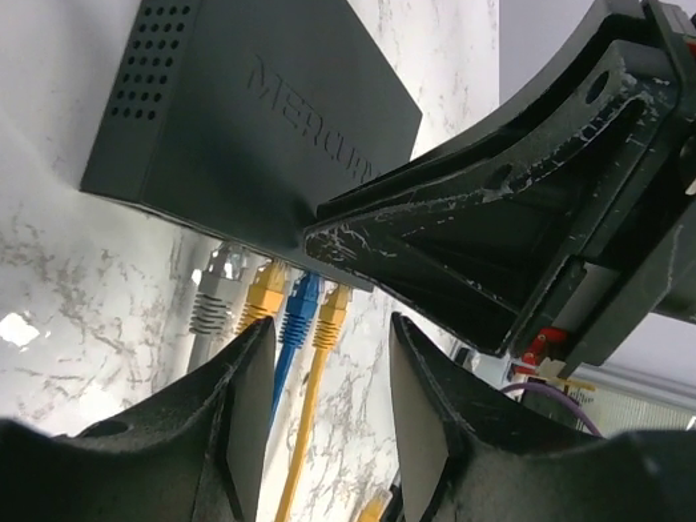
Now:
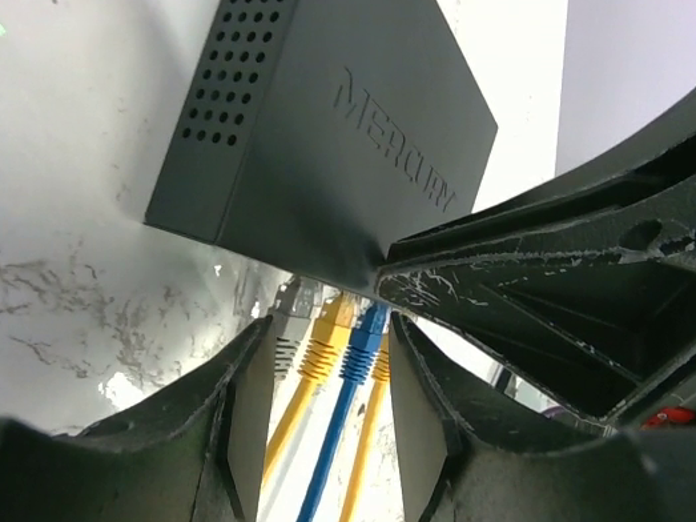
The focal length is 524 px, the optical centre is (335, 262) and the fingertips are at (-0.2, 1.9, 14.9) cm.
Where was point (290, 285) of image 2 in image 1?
[221, 250]
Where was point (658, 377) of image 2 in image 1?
[531, 305]
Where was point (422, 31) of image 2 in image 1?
[332, 24]
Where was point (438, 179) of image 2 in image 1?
[361, 158]
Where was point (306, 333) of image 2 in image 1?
[239, 296]
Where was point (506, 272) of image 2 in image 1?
[405, 223]
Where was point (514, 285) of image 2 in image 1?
[414, 235]
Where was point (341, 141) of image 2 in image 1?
[256, 120]
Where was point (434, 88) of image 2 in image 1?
[349, 75]
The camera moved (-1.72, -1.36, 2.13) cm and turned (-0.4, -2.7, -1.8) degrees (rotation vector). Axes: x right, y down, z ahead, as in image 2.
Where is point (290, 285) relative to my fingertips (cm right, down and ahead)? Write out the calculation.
In image 1: (221, 250)
Lens distortion: small
Without the rotation = (221, 250) rotated by (0.4, 2.7, 1.8) degrees = (247, 243)
Parallax in x = 247 − 290 = -43 px
Pixels from centre = 247 − 335 = -88 px
Depth = (focal length × move right − pixels from centre × move ahead) / parallax = (524 × (-1.72) − (-88) × 2.13) / (-43) = (-901.28 − (-187.44)) / (-43) = -713.84 / (-43) = 16.6 cm
Right of the camera = (x − centre x) × depth / focal length = (290 − 335) × 16.6 / 524 = -1.4 cm
Down from the camera = (y − centre y) × depth / focal length = (285 − 262) × 16.6 / 524 = 0.7 cm
Offset = (right, down, depth) − fingertips = (-1.4, 0.7, 16.6) − (-0.2, 1.9, 14.9) = (-1.2, -1.2, 1.7) cm
If I closed now, would that point be between the fingertips? no
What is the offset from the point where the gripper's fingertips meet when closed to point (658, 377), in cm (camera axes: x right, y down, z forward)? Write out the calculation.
In image 1: (531, 305)
Lens distortion: small
Without the rotation = (531, 305) rotated by (0.4, 2.7, 1.8) degrees = (558, 309)
Parallax in x = 558 − 658 = -100 px
Pixels from centre = 558 − 335 = 223 px
Depth = (focal length × move right − pixels from centre × move ahead) / parallax = (524 × (-1.72) − 223 × 2.13) / (-100) = (-901.28 − 474.99) / (-100) = -1376.27 / (-100) = 13.8 cm
Right of the camera = (x − centre x) × depth / focal length = (658 − 335) × 13.8 / 524 = 8.5 cm
Down from the camera = (y − centre y) × depth / focal length = (377 − 262) × 13.8 / 524 = 3.0 cm
Offset = (right, down, depth) − fingertips = (8.5, 3.0, 13.8) − (-0.2, 1.9, 14.9) = (8.7, 1.1, -1.1) cm
If I closed now, would that point be between the fingertips? no
